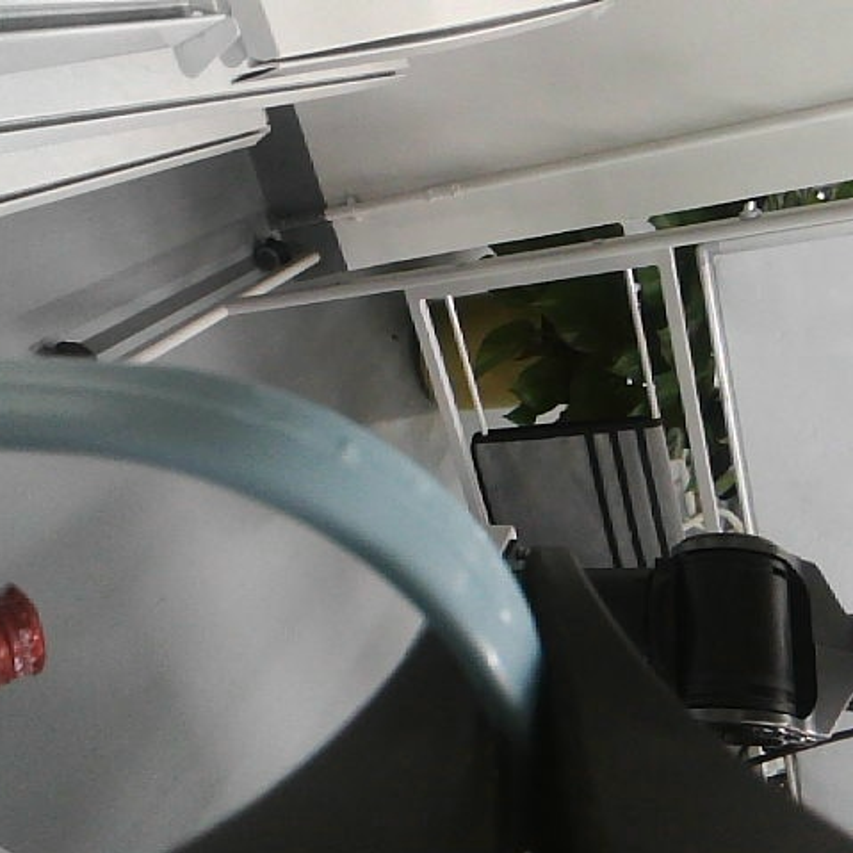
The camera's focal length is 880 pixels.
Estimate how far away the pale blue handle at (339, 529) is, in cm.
8.0
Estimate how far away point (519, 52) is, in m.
1.364
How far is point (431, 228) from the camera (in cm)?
150.9
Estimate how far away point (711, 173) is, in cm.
133.8
